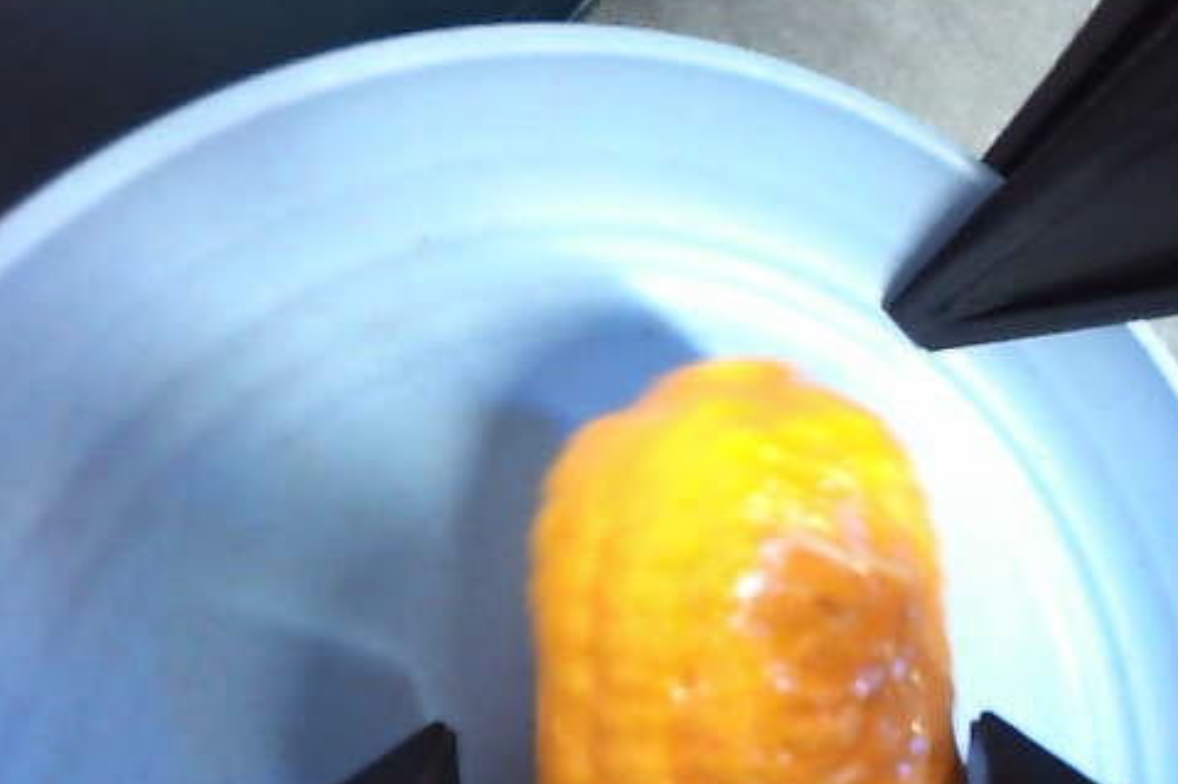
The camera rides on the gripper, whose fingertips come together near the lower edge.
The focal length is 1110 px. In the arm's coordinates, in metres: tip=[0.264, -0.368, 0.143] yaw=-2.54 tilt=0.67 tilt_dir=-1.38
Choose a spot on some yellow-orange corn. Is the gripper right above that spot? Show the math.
Yellow-orange corn: pixel (748, 704)
Going straight down, the gripper lands at: (725, 748)
Gap right in the picture ~ -0.004 m
Gap up in the picture ~ 0.004 m
Picture right, in the arm's axes = (cos(yaw), sin(yaw)) = (cos(-2.54), sin(-2.54)) = (-0.824, -0.566)
Picture up, in the arm's axes = (-sin(yaw), cos(yaw)) = (0.566, -0.824)
Move = gap right * picture right + gap up * picture up = -0.004 * (-0.824, -0.566) + 0.004 * (0.566, -0.824) = (0.006, -0.001) m
Goal = tip + move = (0.264, -0.368) + (0.006, -0.001) = (0.270, -0.369) m
Length of the move = sqrt(0.006**2 + (-0.001)**2) = 0.006 m
Lined up (within 0.02 m)? 0.006 < 0.02, so yes
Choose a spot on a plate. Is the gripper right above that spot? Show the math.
Plate: pixel (210, 382)
Going straight down, the gripper lands at: (725, 748)
Gap right in the picture ~ -0.057 m
Gap up in the picture ~ 0.039 m
Picture right, in the arm's axes = (cos(yaw), sin(yaw)) = (cos(-2.54), sin(-2.54)) = (-0.824, -0.566)
Picture up, in the arm's axes = (-sin(yaw), cos(yaw)) = (0.566, -0.824)
Move = gap right * picture right + gap up * picture up = -0.057 * (-0.824, -0.566) + 0.039 * (0.566, -0.824) = (0.069, 0.000) m
Goal = tip + move = (0.264, -0.368) + (0.069, 0.000) = (0.333, -0.368) m
Length of the move = sqrt(0.069**2 + 0.000**2) = 0.069 m
Lined up (within 0.02 m)? 0.069 >= 0.02, so no
